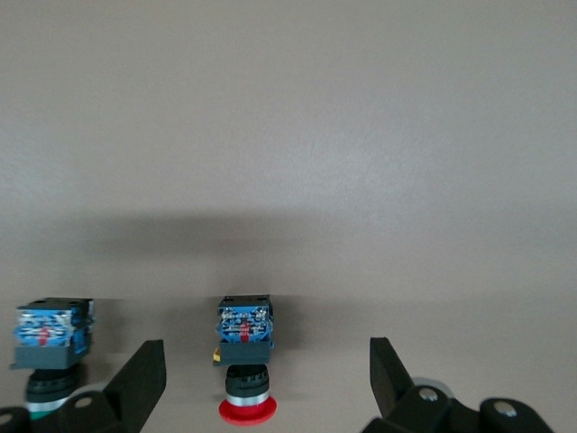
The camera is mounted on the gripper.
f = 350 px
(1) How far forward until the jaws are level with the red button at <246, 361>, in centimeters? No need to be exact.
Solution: Looks like 6 centimeters.
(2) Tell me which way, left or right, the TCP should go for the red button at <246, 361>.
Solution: Looks like left.
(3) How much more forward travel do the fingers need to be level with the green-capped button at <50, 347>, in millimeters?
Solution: Something like 56 millimeters.
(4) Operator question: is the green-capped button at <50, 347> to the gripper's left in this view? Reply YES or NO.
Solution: YES
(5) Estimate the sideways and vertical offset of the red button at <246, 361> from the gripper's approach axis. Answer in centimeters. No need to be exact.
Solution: Aligning the claw with the red button at <246, 361> in the gripper's own frame takes 2 centimeters to the left and 4 centimeters down.
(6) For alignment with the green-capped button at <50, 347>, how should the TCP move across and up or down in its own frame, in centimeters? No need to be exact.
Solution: It's 14 centimeters to the left and 3 centimeters down.
